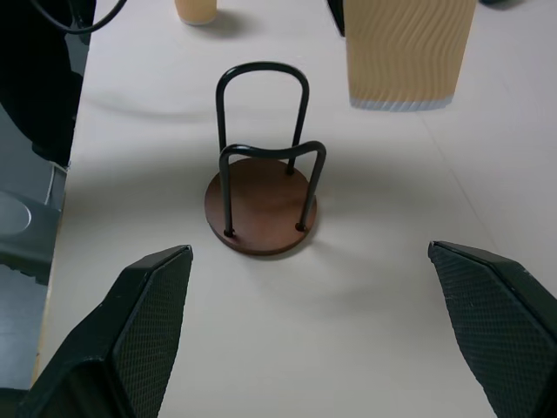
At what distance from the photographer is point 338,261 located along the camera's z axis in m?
0.30

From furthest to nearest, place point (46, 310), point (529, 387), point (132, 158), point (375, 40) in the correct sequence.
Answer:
point (132, 158)
point (46, 310)
point (375, 40)
point (529, 387)

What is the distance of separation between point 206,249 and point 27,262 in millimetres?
275

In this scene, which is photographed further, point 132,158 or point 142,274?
point 132,158

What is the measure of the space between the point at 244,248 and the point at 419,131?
9.93 inches

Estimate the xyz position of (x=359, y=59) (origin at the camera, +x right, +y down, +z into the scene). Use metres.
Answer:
(0.047, -0.083, 0.191)

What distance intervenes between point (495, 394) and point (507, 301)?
0.02 m

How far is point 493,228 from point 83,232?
0.38 m

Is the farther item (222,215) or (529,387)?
(222,215)

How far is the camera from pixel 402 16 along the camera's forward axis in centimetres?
16.5

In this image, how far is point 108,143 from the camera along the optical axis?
0.35 meters

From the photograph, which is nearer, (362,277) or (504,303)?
(504,303)

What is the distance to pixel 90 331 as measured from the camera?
0.199 feet

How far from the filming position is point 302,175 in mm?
333

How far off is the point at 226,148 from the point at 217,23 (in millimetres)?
358

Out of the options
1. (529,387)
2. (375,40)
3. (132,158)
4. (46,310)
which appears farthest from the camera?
(132,158)

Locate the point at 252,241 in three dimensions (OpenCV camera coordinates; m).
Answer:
(-0.019, 0.028, 0.291)

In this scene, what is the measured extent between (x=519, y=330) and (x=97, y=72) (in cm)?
46.4

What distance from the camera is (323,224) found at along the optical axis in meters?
0.32

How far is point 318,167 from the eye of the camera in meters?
0.23

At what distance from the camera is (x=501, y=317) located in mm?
70

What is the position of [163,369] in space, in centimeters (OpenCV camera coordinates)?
(-2.5, 3.6, 7.6)

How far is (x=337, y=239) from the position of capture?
0.31 m
